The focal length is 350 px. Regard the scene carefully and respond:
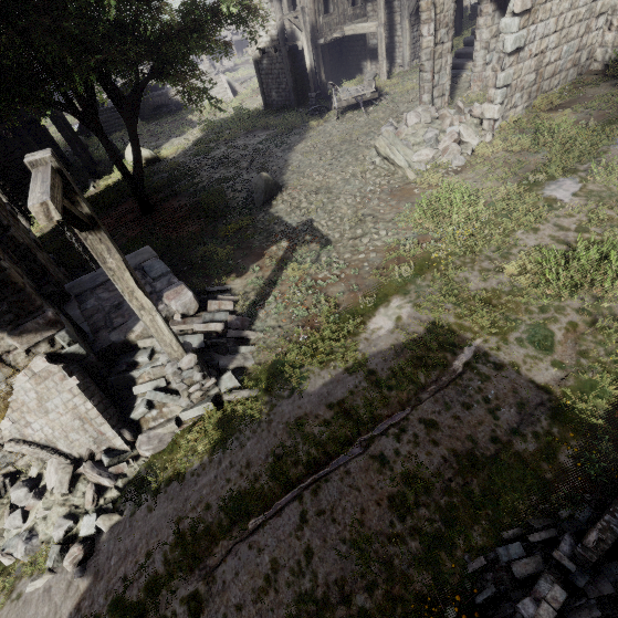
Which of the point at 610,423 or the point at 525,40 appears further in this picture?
the point at 525,40

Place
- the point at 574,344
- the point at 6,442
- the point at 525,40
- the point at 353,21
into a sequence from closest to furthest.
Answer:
the point at 574,344
the point at 6,442
the point at 525,40
the point at 353,21

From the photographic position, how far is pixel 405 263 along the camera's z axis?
846 cm

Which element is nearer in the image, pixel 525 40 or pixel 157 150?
pixel 525 40

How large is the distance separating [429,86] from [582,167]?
670 centimetres

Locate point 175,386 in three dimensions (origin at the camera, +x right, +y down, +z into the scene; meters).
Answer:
(-2.46, 1.45, 6.65)

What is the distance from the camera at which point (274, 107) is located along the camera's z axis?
77.9 feet

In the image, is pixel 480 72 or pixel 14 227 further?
pixel 480 72

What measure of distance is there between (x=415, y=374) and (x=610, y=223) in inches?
219

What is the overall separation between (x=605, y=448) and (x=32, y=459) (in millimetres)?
10089

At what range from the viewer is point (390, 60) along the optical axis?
2187 centimetres

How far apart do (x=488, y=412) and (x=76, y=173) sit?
2694 centimetres

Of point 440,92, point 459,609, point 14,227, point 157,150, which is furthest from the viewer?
point 157,150

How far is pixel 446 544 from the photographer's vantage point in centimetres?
440

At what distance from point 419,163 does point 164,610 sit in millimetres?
12197

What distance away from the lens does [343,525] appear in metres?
4.86

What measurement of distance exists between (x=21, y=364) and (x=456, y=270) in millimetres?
8509

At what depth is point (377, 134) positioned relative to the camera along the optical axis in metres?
14.4

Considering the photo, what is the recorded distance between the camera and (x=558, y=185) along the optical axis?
28.3 ft

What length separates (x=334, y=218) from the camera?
35.2 feet

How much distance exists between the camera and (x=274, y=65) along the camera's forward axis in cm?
2193

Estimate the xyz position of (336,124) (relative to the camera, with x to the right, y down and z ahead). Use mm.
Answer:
(1353, -8672, 16980)

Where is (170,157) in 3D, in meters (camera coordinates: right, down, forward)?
(-7.75, -8.52, 20.77)
